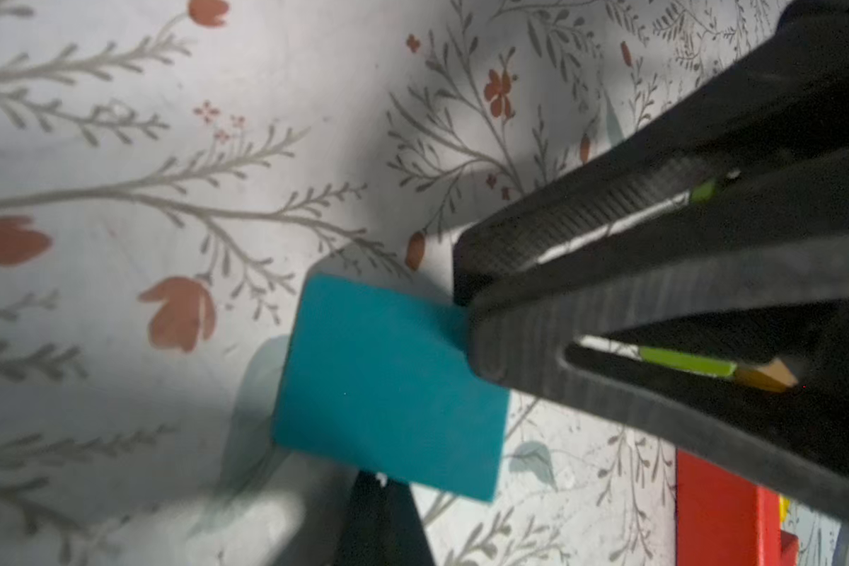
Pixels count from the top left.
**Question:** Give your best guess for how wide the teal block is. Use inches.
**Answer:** About 1.6 inches, judging by the image.

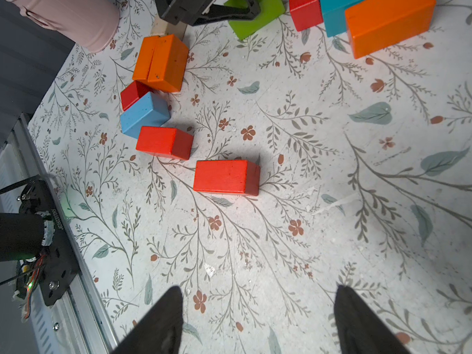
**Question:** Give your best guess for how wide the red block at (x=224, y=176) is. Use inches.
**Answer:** About 1.1 inches, judging by the image.

